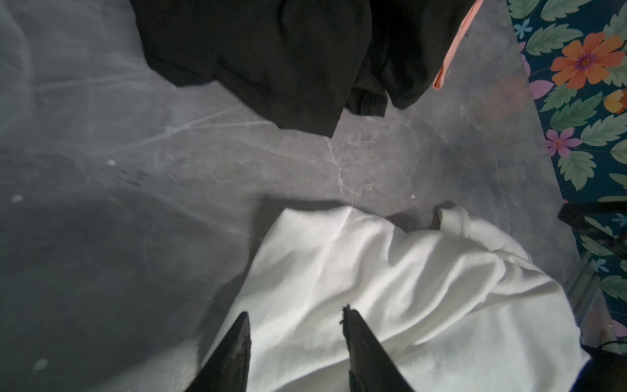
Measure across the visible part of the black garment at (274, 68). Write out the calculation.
Actual size ~ 19.4 cm
Edge pixels: (152, 68), (439, 68)
Size in pixels = 439 - 152 = 287 px
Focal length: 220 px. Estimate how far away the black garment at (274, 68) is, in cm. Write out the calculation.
Distance = focal length * actual size / size in pixels = 220 * 19.4 / 287 = 14.9 cm
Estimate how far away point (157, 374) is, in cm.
11.9
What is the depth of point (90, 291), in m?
0.112
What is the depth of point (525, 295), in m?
0.166
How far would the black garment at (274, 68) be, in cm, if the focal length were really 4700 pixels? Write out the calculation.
Distance = focal length * actual size / size in pixels = 4700 * 19.4 / 287 = 317.7 cm
